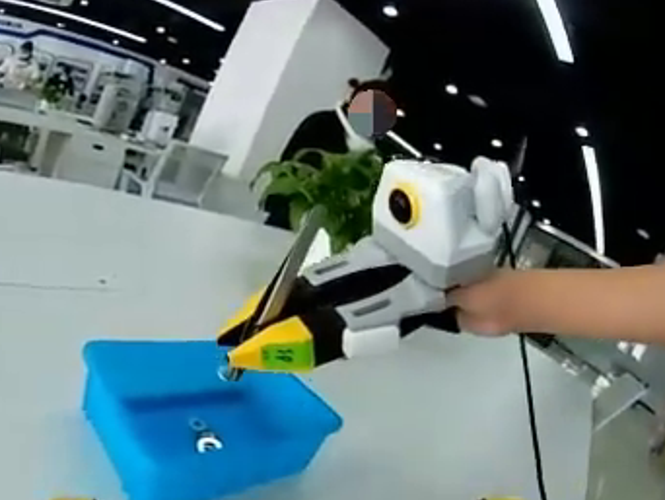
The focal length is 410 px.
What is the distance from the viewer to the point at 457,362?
807 millimetres

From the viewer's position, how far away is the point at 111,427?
19.8cm

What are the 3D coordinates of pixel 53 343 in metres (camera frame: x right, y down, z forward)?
(-0.241, 0.073, 0.290)

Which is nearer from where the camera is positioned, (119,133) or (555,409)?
(555,409)

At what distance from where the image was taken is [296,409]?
315mm

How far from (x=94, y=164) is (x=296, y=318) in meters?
2.559

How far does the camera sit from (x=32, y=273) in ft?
1.255

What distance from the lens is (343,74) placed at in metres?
3.498

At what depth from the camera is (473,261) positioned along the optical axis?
0.246 metres

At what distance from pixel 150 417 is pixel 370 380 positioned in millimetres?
325

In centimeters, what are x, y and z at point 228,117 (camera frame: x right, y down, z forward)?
(-87.3, -118.5, 340.8)

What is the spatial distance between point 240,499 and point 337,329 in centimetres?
13.6

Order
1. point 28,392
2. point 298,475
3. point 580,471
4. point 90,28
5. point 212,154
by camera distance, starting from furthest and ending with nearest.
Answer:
point 90,28 > point 212,154 > point 580,471 > point 298,475 > point 28,392

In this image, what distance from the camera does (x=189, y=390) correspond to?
31.5 centimetres

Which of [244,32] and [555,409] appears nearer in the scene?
[555,409]

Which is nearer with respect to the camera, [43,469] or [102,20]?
[43,469]

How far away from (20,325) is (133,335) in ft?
0.384

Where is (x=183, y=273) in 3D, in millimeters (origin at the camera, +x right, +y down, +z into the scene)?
(-230, 32, 609)

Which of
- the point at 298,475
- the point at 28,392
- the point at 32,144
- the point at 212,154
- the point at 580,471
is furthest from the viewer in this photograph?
the point at 32,144

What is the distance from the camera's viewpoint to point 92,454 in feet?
0.673

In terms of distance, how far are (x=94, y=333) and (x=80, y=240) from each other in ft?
0.907

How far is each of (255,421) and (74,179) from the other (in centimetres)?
251.3

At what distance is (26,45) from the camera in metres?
3.813
